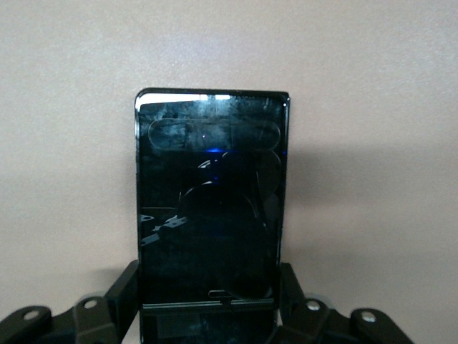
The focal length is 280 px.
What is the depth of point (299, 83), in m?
0.136
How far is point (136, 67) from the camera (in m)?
0.132
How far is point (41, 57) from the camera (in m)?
0.130
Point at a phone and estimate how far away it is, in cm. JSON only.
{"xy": [212, 146], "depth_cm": 13.1}
